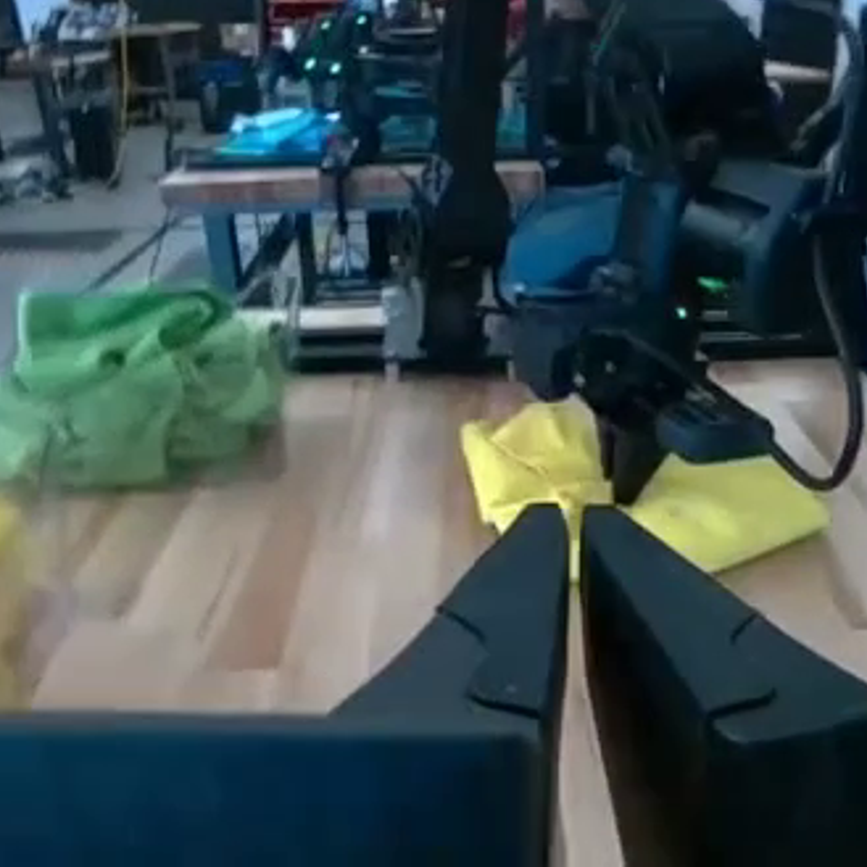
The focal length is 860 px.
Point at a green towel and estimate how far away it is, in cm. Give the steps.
Location: (135, 396)
Edge pixels: (126, 293), (126, 483)
Size in pixels = 483 - 293 = 190 px
Actual size: about 13.2 cm
Depth = focal length * actual size / size in pixels = 860 * 13.2 / 190 = 59.7 cm
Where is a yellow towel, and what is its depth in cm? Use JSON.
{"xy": [726, 509], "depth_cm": 52.4}
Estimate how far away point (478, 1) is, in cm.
61.2
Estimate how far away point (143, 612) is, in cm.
47.4
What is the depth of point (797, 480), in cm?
55.6
